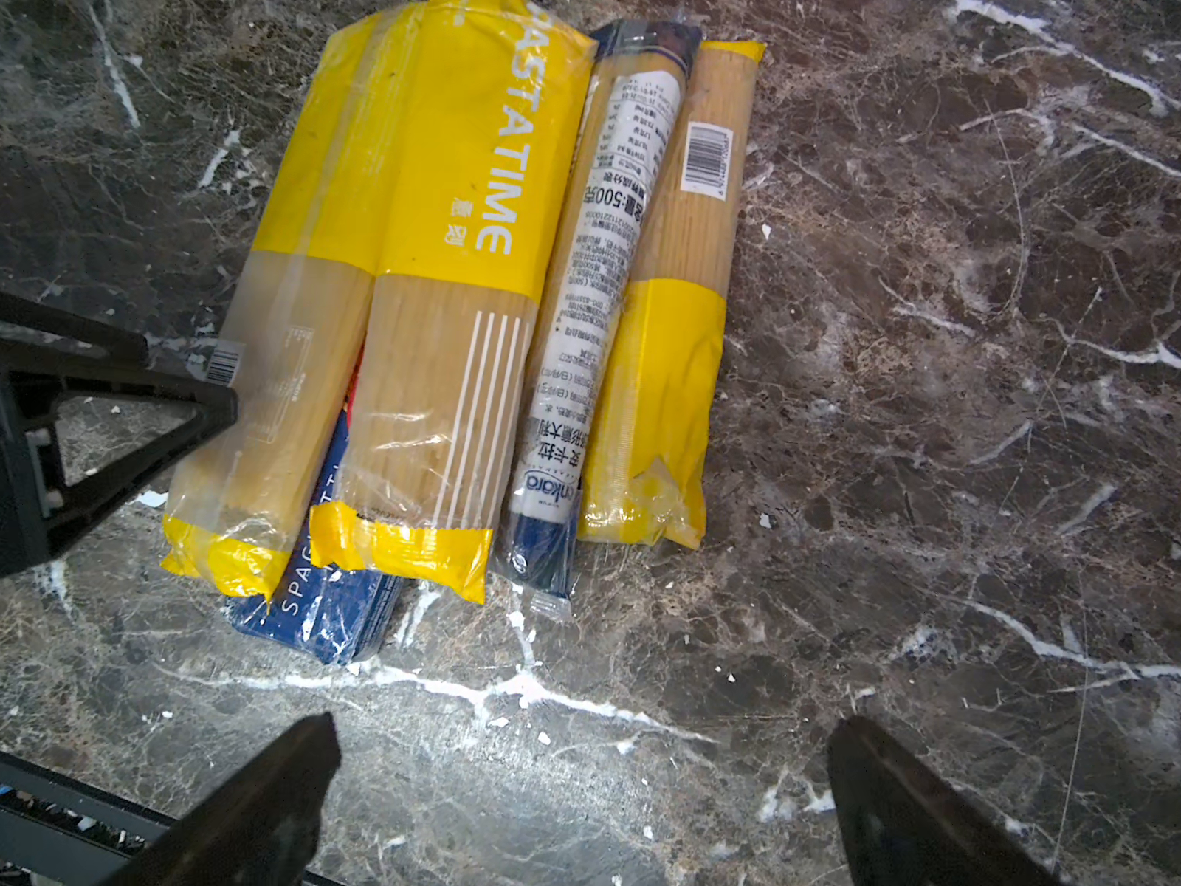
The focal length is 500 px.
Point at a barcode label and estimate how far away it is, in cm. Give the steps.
Location: (711, 139)
Edge pixels: (703, 193), (712, 125)
Apparent span = √((712 - 703)² + (193 - 125)²) = 69 px
Real span ≈ 3.6 cm
Distance = focal length × real span / apparent span = 500 × 3.6 / 69 = 26.1 cm
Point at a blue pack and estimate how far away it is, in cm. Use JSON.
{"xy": [328, 613], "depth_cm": 23.0}
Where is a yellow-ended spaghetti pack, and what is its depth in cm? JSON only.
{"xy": [421, 179], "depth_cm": 23.1}
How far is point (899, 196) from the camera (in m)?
0.294
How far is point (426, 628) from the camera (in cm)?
26.2
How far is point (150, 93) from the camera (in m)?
0.298
